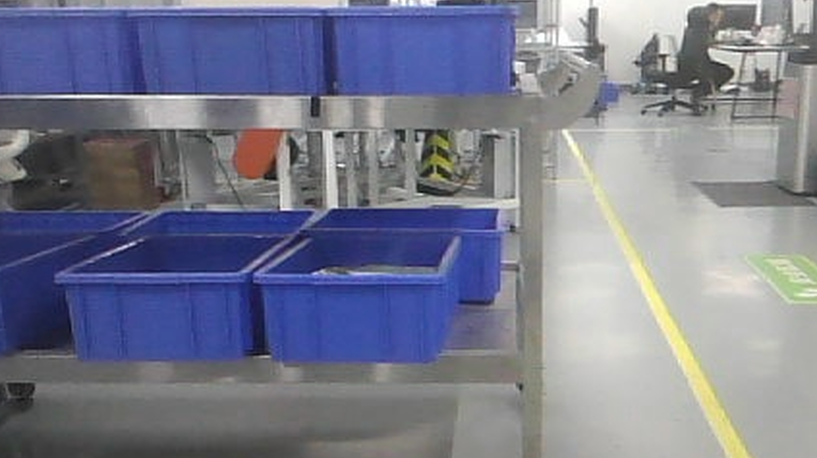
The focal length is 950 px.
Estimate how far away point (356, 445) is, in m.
2.340
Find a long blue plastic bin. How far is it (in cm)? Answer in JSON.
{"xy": [327, 315], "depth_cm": 172.6}
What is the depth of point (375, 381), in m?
1.781
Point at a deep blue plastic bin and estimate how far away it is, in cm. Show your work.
Position in the image: (199, 51)
Edges: (140, 51), (323, 51)
Apparent size = 323 − 140 = 183 px
Actual size ≈ 34.1 cm
Distance from the camera = focal length × actual size ÷ apparent size = 950 × 34.1 ÷ 183 = 177.0 cm
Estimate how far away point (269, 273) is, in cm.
176.1
